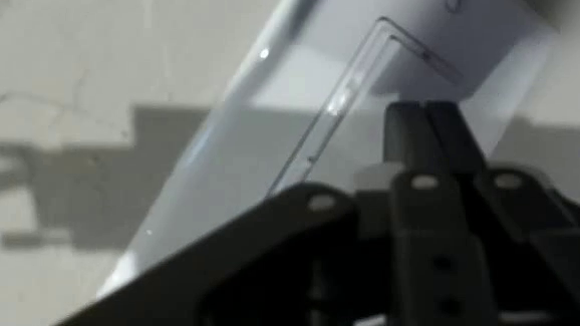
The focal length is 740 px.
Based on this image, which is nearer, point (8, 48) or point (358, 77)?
point (8, 48)

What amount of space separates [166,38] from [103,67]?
15mm

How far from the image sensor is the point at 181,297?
3.92 inches

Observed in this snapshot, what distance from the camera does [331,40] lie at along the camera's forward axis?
0.577 ft

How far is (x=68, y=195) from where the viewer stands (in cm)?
16.5

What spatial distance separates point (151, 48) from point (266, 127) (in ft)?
0.111

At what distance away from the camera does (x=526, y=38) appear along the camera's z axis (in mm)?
202

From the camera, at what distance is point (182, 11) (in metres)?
0.162

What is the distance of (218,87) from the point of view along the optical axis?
6.74 inches

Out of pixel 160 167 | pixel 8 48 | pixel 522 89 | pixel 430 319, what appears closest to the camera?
pixel 430 319

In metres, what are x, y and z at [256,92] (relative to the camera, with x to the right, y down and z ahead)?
(-0.008, -0.017, 0.174)

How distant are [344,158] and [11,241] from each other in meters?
0.080

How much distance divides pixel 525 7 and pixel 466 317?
13.2 centimetres

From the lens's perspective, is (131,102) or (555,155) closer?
(131,102)

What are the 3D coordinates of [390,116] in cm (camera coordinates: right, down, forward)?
(2.3, -1.1, 16.6)

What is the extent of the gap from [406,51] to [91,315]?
11.2 centimetres

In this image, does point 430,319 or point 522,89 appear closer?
point 430,319

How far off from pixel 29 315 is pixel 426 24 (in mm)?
117

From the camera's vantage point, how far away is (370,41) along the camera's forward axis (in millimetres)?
179

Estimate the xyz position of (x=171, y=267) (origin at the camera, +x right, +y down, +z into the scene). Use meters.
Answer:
(-0.017, 0.015, 0.106)

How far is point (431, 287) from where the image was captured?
0.313ft

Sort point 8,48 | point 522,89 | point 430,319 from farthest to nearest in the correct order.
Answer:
1. point 522,89
2. point 8,48
3. point 430,319

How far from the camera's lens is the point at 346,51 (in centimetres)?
17.8
